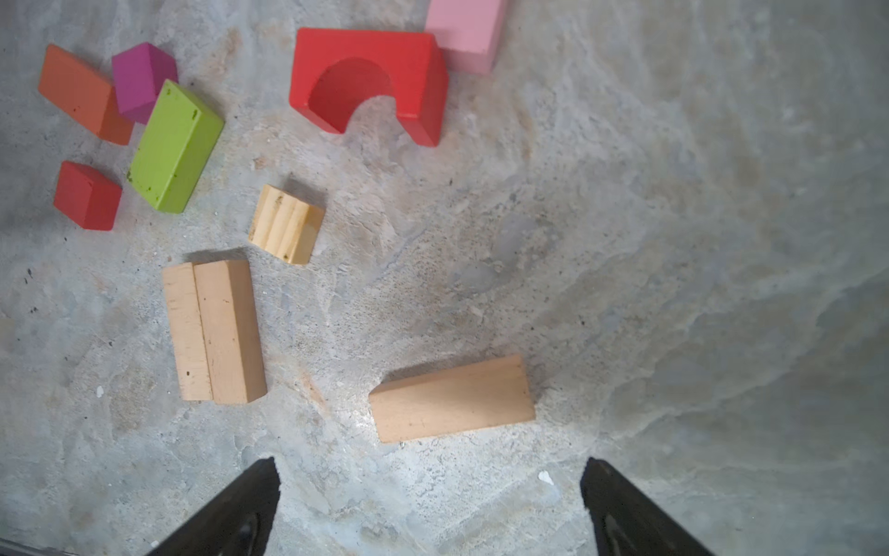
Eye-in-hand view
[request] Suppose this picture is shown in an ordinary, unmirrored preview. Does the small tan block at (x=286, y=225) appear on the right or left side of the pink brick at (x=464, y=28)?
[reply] Left
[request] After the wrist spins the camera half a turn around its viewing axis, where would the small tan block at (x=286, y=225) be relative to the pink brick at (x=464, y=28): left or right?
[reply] Right
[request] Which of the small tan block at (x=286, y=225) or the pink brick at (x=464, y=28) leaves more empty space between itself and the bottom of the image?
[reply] The pink brick
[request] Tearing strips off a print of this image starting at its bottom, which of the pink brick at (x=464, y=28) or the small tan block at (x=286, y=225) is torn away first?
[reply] The small tan block
